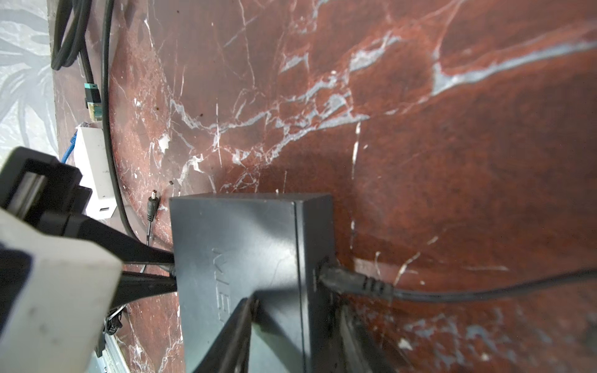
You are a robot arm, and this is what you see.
To line the plug at column 152, row 205 up with the gripper, the robot's other arm would have to move it in this image to the right.
Camera depth of the dark grey slab at column 232, row 246 relative to the white switch box at column 96, row 171: closer.
Which way the dark grey slab at column 232, row 246 moves to reach the white switch box at column 96, row 171, left or right in the image: left.
Looking at the image, the white switch box at column 96, row 171 is positioned relative to the dark grey slab at column 232, row 246 in this vertical direction: up.
versus the dark grey slab at column 232, row 246, the plug at column 152, row 205 in camera depth: farther
